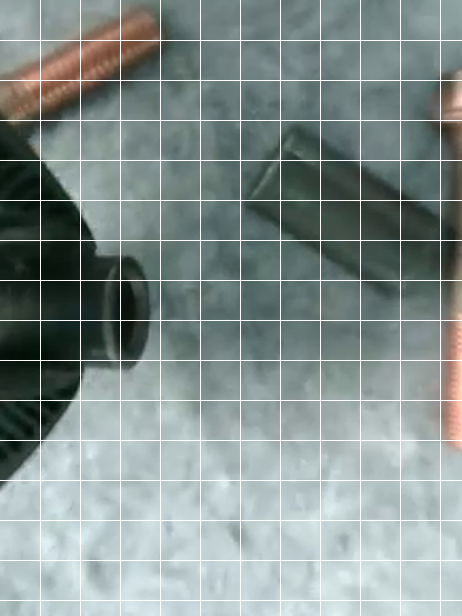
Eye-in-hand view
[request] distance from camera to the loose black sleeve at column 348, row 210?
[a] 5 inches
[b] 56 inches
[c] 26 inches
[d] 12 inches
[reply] a
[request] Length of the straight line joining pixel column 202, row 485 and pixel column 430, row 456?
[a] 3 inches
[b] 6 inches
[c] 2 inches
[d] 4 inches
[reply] c
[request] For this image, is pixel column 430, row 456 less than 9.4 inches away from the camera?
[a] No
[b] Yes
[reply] b
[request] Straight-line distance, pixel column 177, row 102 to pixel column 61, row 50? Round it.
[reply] 1 inch.
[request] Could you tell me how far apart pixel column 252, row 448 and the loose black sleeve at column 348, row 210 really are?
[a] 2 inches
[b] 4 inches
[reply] a
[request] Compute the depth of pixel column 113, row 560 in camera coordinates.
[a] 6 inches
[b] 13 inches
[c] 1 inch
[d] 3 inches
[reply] a
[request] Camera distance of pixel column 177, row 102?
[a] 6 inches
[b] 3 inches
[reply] a
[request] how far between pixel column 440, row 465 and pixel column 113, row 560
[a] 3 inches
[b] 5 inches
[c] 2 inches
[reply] a
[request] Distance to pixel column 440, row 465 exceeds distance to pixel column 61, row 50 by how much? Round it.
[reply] 1 inch.
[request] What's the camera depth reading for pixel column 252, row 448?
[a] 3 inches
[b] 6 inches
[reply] b
